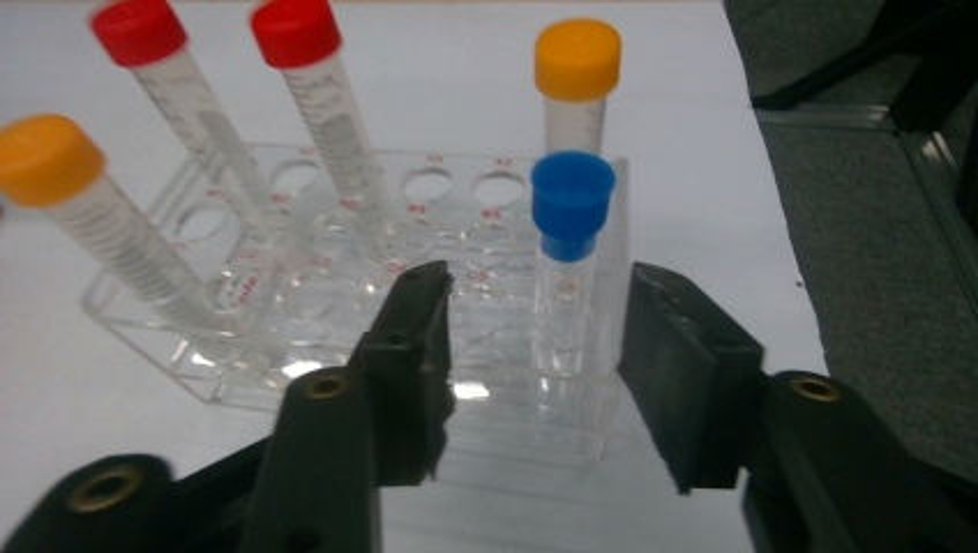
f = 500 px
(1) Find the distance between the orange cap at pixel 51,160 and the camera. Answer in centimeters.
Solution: 11 centimeters
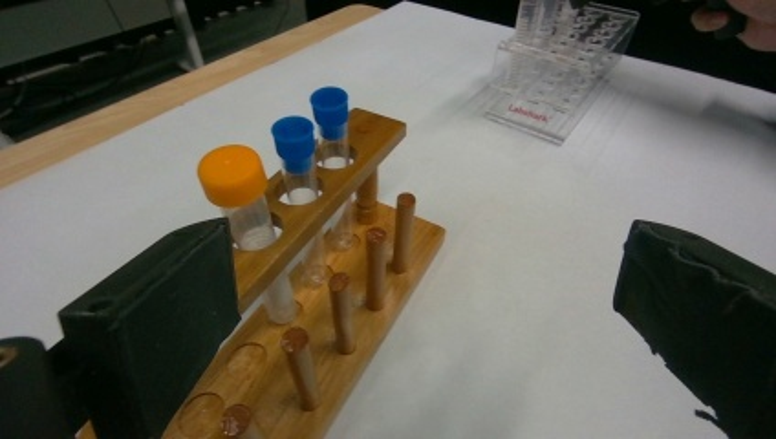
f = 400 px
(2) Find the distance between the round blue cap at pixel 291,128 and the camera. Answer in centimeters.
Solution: 15 centimeters
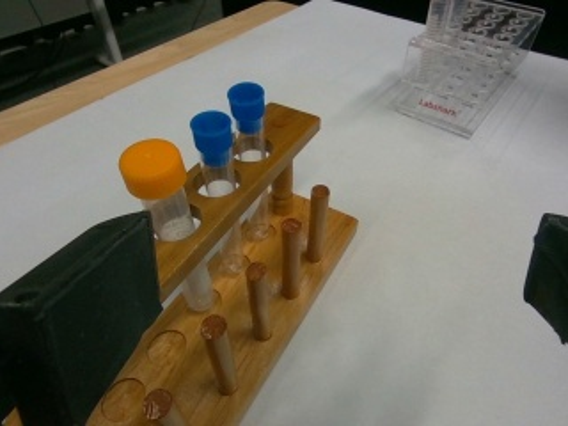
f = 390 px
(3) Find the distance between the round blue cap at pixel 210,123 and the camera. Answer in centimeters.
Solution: 15 centimeters
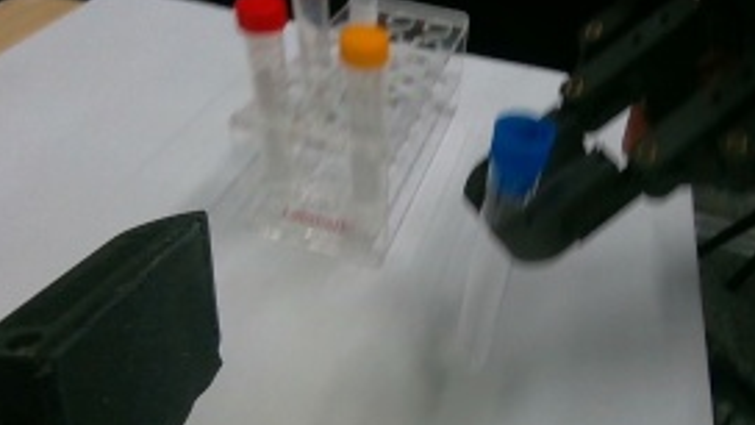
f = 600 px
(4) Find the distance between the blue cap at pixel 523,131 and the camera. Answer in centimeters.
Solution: 16 centimeters
